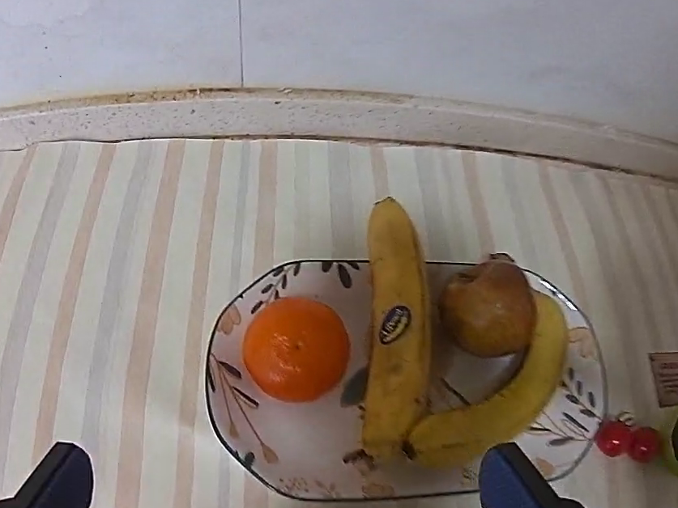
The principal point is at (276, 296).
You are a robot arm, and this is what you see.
**Question:** What is the position of the banana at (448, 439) expressed in the camera frame? Axes: x right, y down, z forward. Answer in metres.
**Answer:** (0.094, 0.077, 0.265)

